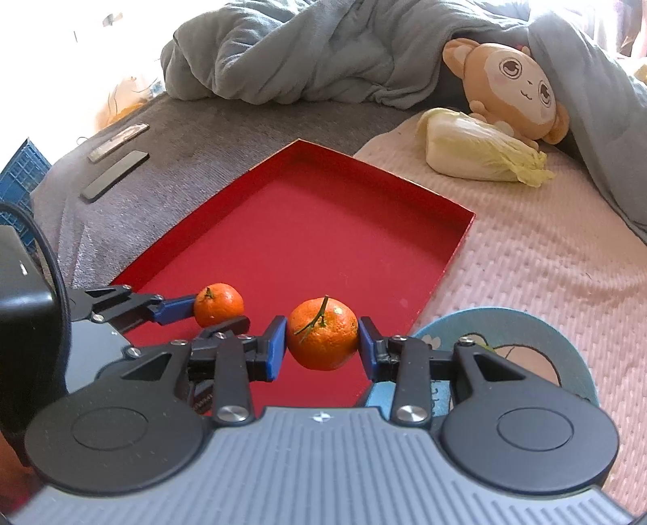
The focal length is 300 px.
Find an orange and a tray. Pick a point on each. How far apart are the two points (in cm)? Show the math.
Orange: pixel (320, 341), depth ≈ 12.5 cm
Tray: pixel (313, 221), depth ≈ 32.4 cm
Gap in the image plane ≈ 7.2 cm
Depth gap = 32.4 - 12.5 = 19.9 cm
Straight-line distance = √(gap in the image plane² + depth gap²) = √(7.2² + 19.9²) = 21.2 cm
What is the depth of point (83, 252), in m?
0.327
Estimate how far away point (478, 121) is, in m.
0.324
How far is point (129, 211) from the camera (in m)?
0.376
